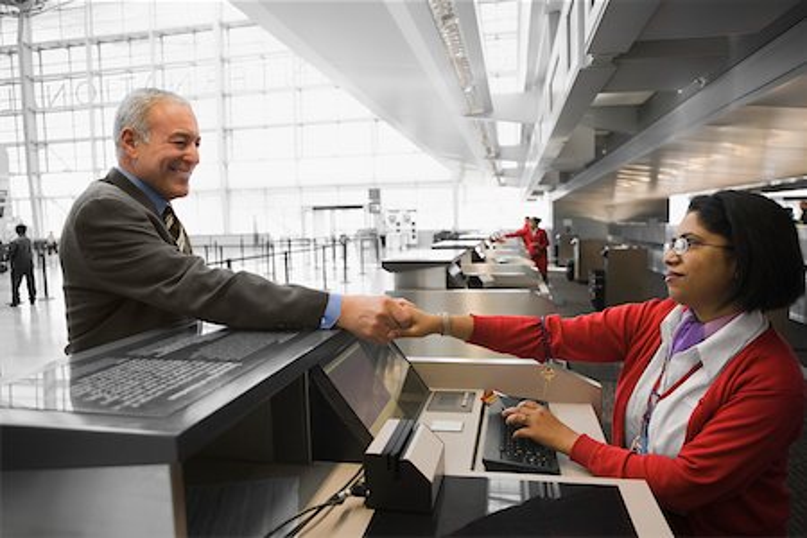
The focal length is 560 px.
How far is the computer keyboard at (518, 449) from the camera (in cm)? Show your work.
Opposite edges: (520, 398), (520, 472)
True size ≈ 20.4 cm
Size in the image = 472 - 398 = 74 px
Distance = focal length * true size / size in the image = 560 * 20.4 / 74 = 154.4 cm
